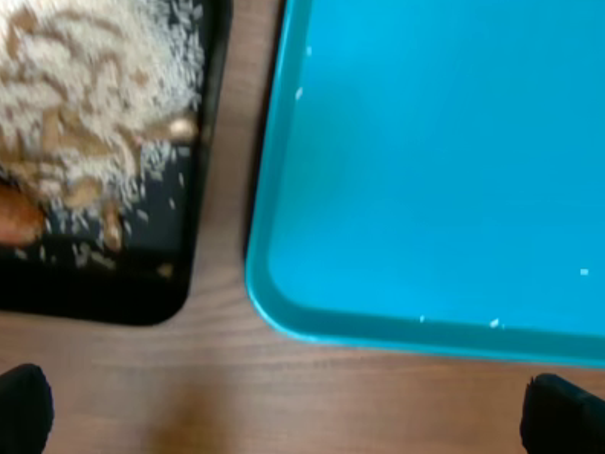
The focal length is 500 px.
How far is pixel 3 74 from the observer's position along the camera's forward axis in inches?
9.17

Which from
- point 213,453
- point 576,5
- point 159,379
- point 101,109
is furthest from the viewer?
point 213,453

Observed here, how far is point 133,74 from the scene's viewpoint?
24.4 cm

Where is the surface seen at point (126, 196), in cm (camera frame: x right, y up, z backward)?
(-9.7, 1.7, -27.0)

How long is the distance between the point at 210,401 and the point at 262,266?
0.109 meters

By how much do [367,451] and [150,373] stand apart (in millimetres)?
167

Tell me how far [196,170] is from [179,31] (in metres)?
0.072

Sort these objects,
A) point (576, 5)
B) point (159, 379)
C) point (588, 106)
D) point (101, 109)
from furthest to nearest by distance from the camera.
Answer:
point (159, 379), point (588, 106), point (576, 5), point (101, 109)

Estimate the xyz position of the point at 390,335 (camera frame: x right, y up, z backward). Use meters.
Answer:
(0.055, -0.068, -0.316)

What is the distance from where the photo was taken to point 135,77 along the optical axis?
245 mm

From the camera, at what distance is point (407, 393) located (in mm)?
350

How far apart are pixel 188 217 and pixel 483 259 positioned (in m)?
0.183

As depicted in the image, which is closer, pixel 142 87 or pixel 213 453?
pixel 142 87

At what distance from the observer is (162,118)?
25.7 centimetres

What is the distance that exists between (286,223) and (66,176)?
4.82 inches

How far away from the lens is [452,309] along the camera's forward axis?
12.81 inches

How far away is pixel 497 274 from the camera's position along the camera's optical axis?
32.0cm

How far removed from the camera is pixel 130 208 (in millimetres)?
273

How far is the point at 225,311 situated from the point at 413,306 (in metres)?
0.119

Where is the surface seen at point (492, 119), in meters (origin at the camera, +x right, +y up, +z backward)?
(0.107, 0.061, -0.282)

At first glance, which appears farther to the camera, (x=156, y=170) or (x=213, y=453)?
(x=213, y=453)

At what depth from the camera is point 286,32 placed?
0.788 feet

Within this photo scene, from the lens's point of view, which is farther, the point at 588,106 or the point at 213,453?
the point at 213,453
